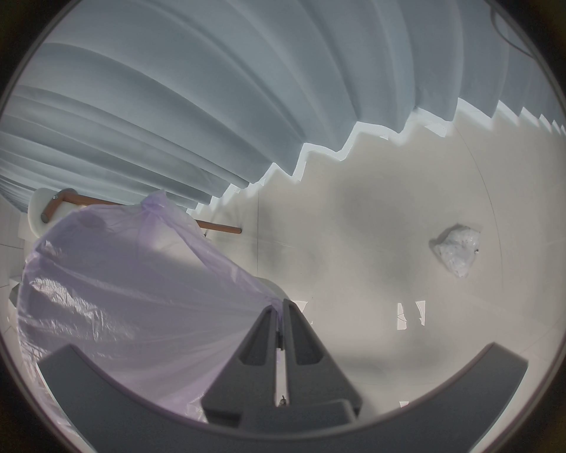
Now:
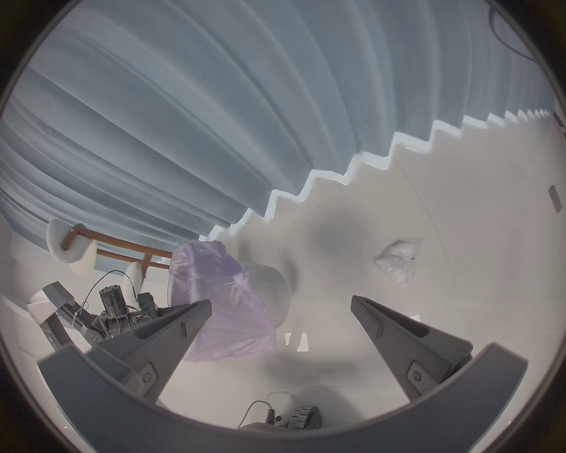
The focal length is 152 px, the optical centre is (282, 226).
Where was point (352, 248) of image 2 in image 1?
[404, 226]
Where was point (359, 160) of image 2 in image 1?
[416, 119]
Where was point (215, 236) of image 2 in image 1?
[230, 198]
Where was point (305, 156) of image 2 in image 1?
[353, 102]
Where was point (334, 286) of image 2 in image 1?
[376, 270]
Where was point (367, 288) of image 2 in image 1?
[417, 277]
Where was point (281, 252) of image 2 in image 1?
[312, 220]
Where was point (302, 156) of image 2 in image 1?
[349, 102]
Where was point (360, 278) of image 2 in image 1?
[410, 265]
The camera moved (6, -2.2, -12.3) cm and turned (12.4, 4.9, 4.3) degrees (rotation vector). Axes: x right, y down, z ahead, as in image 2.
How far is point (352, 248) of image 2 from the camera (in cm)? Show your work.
Match in image 1: (404, 226)
Lens distortion: too large to triangulate
Depth by eye: about 47.9 cm
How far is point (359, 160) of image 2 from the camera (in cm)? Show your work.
Match in image 1: (416, 119)
Lens distortion: too large to triangulate
Depth by eye: about 56.6 cm
